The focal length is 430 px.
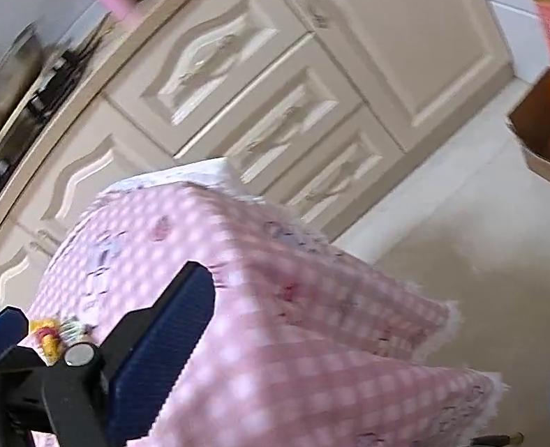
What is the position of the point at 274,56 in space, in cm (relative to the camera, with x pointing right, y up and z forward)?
(-1.0, 34.5, 85.6)

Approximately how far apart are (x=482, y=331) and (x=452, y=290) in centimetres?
13.1

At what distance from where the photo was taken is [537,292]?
0.788 meters

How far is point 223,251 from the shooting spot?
0.315 m

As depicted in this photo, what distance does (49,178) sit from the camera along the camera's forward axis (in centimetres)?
89.0

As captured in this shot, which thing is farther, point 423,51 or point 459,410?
point 423,51

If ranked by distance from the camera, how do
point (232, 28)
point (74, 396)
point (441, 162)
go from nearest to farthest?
point (74, 396) < point (232, 28) < point (441, 162)

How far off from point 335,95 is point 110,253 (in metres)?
0.671

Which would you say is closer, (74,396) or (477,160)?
(74,396)

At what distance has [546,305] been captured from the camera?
762 millimetres

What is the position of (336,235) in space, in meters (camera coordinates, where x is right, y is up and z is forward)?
(0.173, -0.034, 1.218)

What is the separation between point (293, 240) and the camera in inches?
17.84

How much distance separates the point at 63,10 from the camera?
1.146 meters

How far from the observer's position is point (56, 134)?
0.837m

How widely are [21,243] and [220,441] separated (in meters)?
0.959

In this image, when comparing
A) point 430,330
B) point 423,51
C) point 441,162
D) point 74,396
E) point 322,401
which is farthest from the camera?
point 441,162

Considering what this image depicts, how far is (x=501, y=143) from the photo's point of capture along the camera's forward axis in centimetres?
101.4

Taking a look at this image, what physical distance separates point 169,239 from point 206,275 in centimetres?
27.0

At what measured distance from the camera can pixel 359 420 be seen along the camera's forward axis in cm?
27.0

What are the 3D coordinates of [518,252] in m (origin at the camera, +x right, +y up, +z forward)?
(0.535, -0.082, 0.859)

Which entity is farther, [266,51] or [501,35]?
[501,35]

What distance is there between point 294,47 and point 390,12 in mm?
236

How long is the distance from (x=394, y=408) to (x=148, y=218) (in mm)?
290
